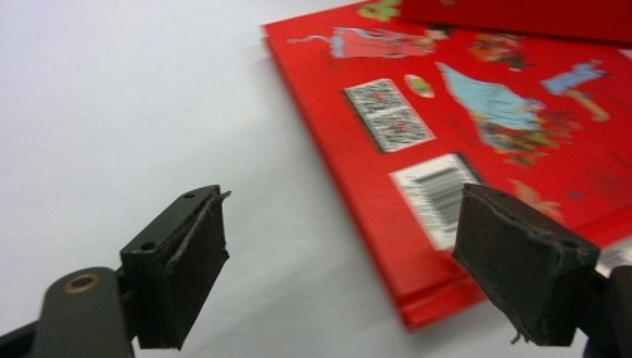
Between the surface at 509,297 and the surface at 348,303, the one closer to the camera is the surface at 509,297.
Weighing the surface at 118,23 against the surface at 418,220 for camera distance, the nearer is the surface at 418,220.
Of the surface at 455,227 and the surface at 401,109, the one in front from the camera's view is the surface at 455,227.
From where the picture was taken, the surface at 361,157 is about 0.13 m away.
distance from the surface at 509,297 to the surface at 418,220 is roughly 0.05 m
